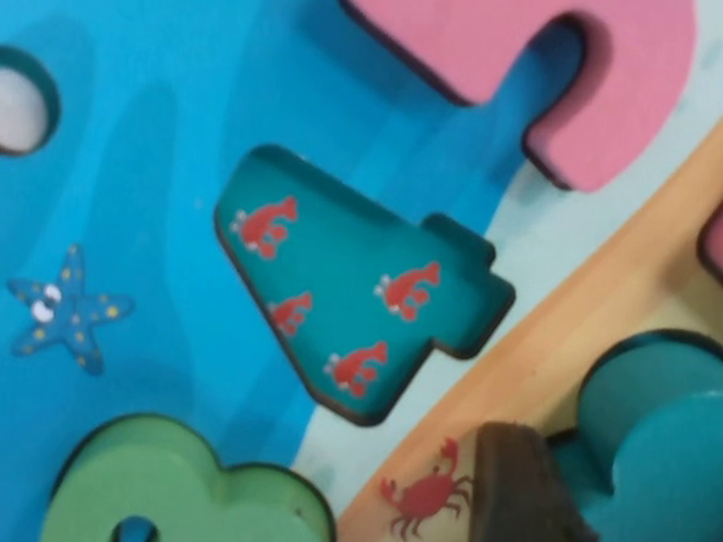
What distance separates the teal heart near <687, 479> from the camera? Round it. about 0.11 meters
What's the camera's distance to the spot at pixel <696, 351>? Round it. about 0.11 meters
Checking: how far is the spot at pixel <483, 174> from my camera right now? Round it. about 0.11 meters
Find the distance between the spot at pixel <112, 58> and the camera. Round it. about 0.10 meters
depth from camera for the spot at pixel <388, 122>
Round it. about 0.10 meters
